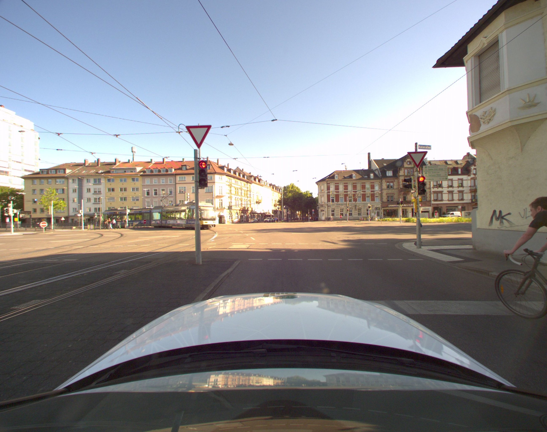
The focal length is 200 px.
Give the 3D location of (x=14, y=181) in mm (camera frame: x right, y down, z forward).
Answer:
(-97322, -12252, 75920)

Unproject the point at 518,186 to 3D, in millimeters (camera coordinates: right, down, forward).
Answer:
(7379, -867, 6255)

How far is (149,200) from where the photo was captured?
192 feet

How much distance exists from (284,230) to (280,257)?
12645mm

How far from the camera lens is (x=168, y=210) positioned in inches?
1181

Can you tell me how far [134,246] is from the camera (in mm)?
10603

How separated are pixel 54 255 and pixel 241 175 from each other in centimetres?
6622

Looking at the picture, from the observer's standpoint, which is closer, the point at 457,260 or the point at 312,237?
the point at 457,260

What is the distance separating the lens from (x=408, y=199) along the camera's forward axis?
184ft

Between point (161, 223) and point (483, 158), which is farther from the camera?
point (161, 223)

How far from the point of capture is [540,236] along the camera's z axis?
265 cm

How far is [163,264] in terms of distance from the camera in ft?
20.6

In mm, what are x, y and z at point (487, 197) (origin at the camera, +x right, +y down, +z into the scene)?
(7377, -604, 7187)

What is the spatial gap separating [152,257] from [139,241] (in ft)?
22.8

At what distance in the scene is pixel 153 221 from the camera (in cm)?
3307

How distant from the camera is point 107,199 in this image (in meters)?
58.6

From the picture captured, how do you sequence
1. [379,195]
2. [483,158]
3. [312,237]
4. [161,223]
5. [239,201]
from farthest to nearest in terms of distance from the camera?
[239,201], [379,195], [161,223], [312,237], [483,158]

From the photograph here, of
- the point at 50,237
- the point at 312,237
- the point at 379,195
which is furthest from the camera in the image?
the point at 379,195

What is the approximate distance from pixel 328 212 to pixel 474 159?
165 ft

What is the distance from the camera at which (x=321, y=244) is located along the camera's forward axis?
10485 mm

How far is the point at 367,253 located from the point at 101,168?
3124 inches

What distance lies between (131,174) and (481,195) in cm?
7117

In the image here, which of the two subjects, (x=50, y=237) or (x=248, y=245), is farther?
(x=50, y=237)
